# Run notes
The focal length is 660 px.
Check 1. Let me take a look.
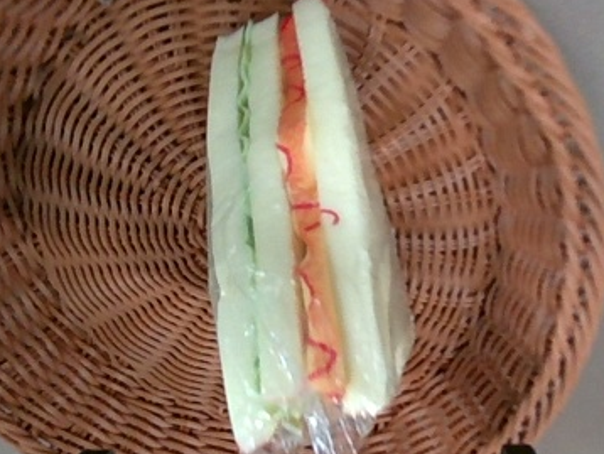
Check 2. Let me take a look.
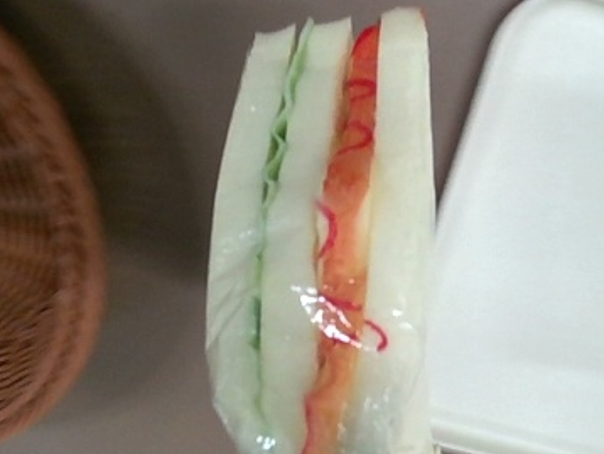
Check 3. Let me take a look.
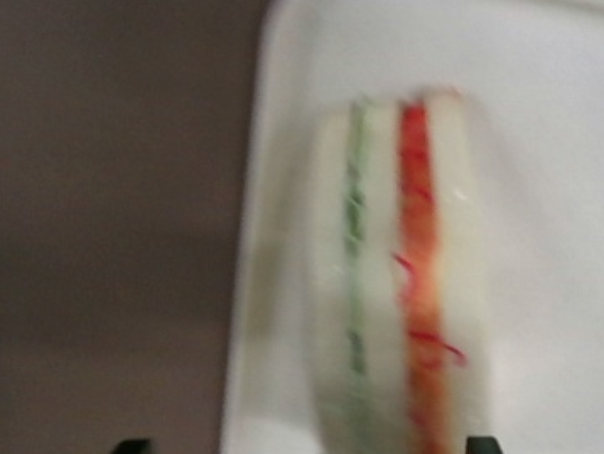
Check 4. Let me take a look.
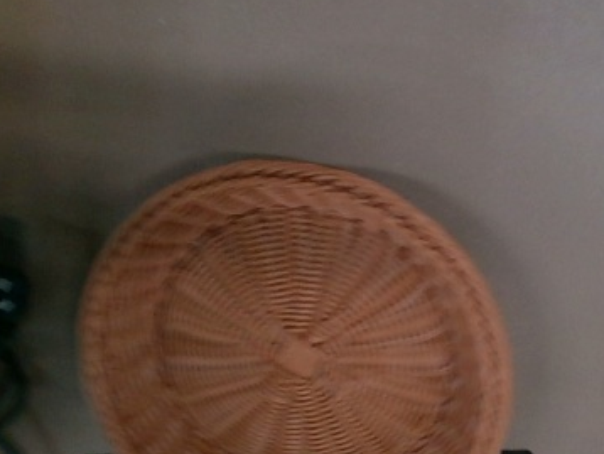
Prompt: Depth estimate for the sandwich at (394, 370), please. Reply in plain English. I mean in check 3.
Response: The depth is 176 mm.

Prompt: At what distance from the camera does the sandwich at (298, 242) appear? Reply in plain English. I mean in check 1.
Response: That's 204 mm.

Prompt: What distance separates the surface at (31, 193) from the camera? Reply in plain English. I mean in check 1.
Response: Its depth is about 319 mm.

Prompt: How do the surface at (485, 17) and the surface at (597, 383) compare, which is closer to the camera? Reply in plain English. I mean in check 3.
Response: Looks like the surface at (485, 17).

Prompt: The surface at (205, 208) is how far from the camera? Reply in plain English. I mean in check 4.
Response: I'd say 445 mm.

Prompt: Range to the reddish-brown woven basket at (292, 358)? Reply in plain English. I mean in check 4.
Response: Looks like 480 mm.

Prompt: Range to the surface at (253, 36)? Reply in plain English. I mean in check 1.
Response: Depth: 242 mm.

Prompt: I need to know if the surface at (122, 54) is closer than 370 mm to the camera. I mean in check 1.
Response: yes

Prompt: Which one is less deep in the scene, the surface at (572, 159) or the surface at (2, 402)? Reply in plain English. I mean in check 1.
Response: The surface at (572, 159) sits closer.

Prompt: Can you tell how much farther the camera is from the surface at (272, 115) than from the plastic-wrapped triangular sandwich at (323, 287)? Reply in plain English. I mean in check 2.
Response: The gap is 30 mm.

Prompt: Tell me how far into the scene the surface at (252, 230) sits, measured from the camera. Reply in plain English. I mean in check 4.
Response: Looks like 462 mm.

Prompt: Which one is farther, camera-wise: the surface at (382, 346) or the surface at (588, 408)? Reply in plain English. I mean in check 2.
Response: The surface at (588, 408).

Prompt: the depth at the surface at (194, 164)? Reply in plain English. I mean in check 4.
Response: 478 mm from the camera.

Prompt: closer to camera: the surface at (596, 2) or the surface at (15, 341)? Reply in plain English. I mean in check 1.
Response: I'd say the surface at (596, 2).

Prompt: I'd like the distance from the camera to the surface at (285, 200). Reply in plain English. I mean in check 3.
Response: Maybe 235 mm.

